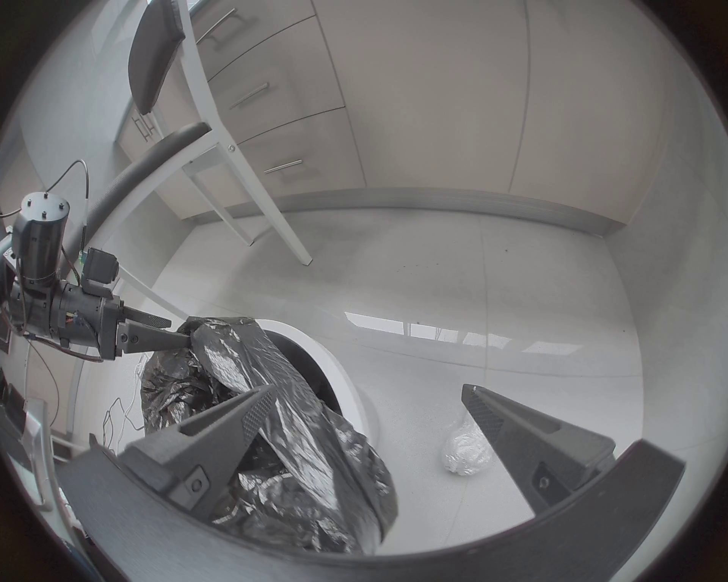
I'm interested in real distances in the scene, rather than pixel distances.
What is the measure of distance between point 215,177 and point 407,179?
0.726 metres

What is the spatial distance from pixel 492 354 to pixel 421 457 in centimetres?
23.2

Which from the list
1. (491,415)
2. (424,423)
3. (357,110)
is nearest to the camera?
(491,415)

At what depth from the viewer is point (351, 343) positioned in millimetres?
408

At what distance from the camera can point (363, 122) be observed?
36.2 centimetres

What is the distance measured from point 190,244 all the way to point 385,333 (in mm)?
1223

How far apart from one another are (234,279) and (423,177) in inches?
26.73

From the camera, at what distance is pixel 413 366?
1.170ft

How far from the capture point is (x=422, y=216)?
57.4 centimetres

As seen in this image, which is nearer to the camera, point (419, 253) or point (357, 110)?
point (357, 110)

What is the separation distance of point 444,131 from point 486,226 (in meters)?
0.293

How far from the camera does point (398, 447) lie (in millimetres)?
284

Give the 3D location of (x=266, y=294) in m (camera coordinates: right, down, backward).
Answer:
(-0.286, 0.011, -0.538)

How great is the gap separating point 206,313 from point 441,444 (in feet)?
2.509

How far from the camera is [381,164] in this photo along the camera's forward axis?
0.448 meters

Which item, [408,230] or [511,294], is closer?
[511,294]

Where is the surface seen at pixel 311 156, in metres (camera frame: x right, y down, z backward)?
(-0.148, -0.370, -0.469)

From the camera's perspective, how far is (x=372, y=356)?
0.384 metres

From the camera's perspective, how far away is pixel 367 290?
471 millimetres

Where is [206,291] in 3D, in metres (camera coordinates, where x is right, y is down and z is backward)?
(-0.602, 0.005, -0.622)

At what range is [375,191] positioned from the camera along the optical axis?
1.894 ft

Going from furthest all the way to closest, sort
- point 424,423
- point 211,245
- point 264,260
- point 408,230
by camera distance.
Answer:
point 211,245 → point 264,260 → point 408,230 → point 424,423

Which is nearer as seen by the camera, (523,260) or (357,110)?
(357,110)
